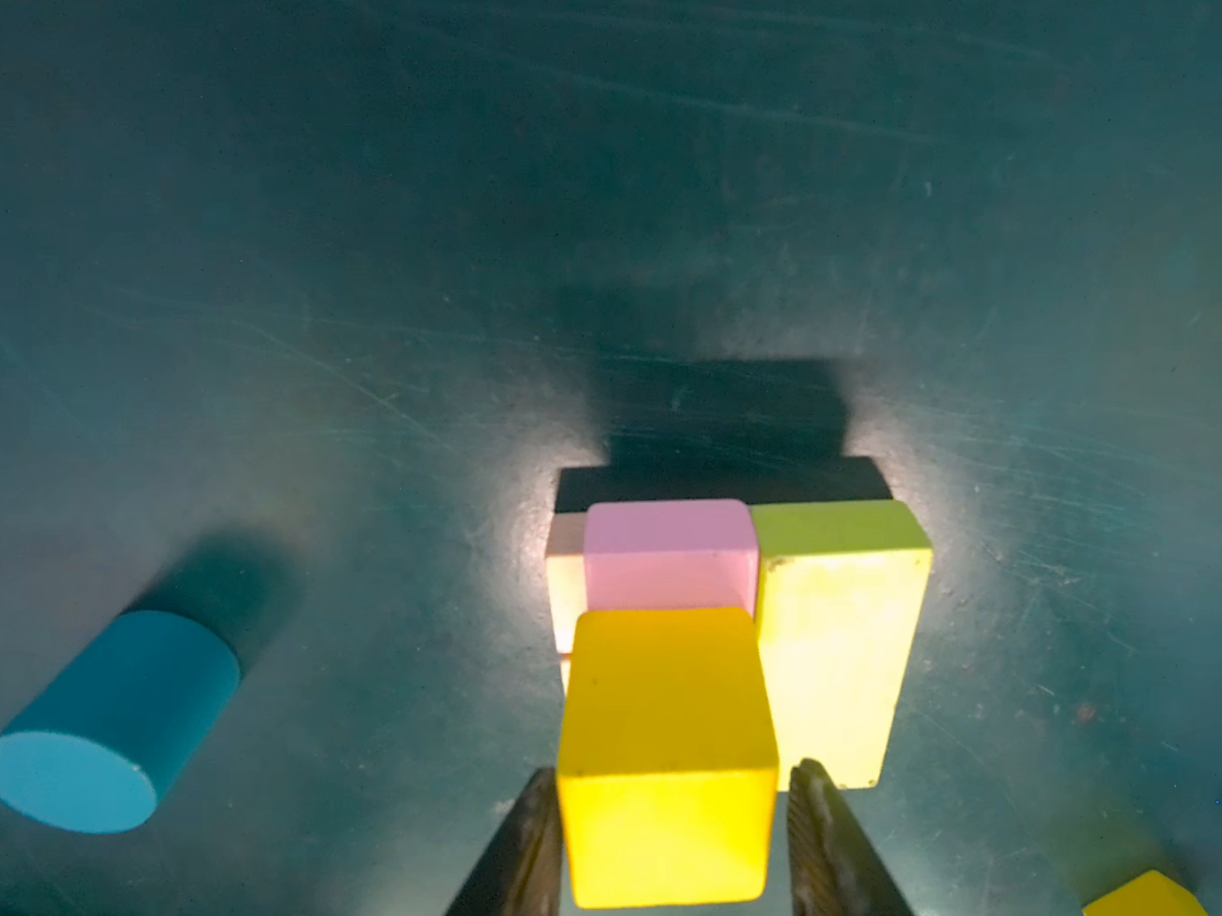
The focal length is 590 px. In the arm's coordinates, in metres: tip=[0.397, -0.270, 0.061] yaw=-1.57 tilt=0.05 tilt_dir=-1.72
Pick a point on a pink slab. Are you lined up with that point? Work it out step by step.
Pink slab: pixel (668, 553)
Where the gripper would land: (667, 801)
Offset right in the image ≈ 0.002 m
Offset up in the image ≈ 0.028 m
Image right, in the arm's axes = (cos(yaw), sin(yaw)) = (cos(-1.57), sin(-1.57)) = (0.001, -1.000)
Image up, in the arm's axes = (-sin(yaw), cos(yaw)) = (1.000, 0.001)
Move = offset right × image right + offset up × image up = 0.002 × (0.001, -1.000) + 0.028 × (1.000, 0.001) = (0.028, -0.002) m
Goal = tip + move = (0.397, -0.270) + (0.028, -0.002) = (0.425, -0.272) m
Length of the move = √(0.028² + (-0.002)²) = 0.028 m
Lined up (within 0.02 m)? 0.028 ≥ 0.02, so no
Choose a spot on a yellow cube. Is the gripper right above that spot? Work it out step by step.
Yellow cube: pixel (668, 748)
Where the gripper would land: (667, 801)
Offset right in the image ≈ 0.000 m
Offset up in the image ≈ 0.016 m
Image right, in the arm's axes = (cos(yaw), sin(yaw)) = (cos(-1.57), sin(-1.57)) = (0.001, -1.000)
Image up, in the arm's axes = (-sin(yaw), cos(yaw)) = (1.000, 0.001)
Move = offset right × image right + offset up × image up = 0.000 × (0.001, -1.000) + 0.016 × (1.000, 0.001) = (0.016, 0.000) m
Goal = tip + move = (0.397, -0.270) + (0.016, 0.000) = (0.413, -0.270) m
Length of the move = √(0.016² + 0.000²) = 0.016 m
Lined up (within 0.02 m)? 0.016 < 0.02, so yes
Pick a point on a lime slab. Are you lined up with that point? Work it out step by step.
Lime slab: pixel (839, 646)
Where the gripper would land: (667, 801)
Offset right in the image ≈ 0.034 m
Offset up in the image ≈ 0.006 m
Image right, in the arm's axes = (cos(yaw), sin(yaw)) = (cos(-1.57), sin(-1.57)) = (0.001, -1.000)
Image up, in the arm's axes = (-sin(yaw), cos(yaw)) = (1.000, 0.001)
Move = offset right × image right + offset up × image up = 0.034 × (0.001, -1.000) + 0.006 × (1.000, 0.001) = (0.006, -0.034) m
Goal = tip + move = (0.397, -0.270) + (0.006, -0.034) = (0.403, -0.304) m
Length of the move = √(0.006² + (-0.034)²) = 0.035 m
Lined up (within 0.02 m)? 0.035 ≥ 0.02, so no
